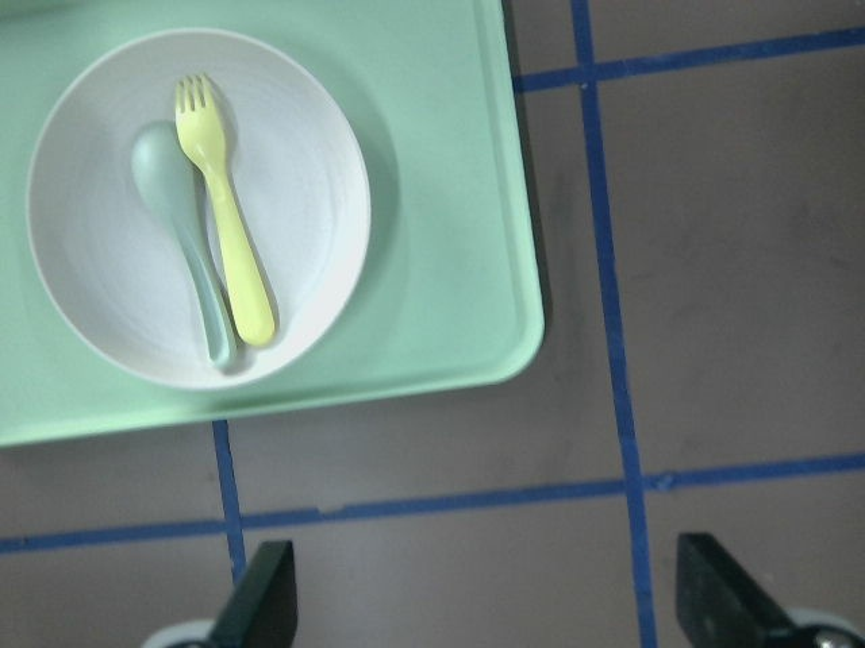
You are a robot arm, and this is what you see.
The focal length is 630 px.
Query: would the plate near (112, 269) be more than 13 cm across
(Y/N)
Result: Y
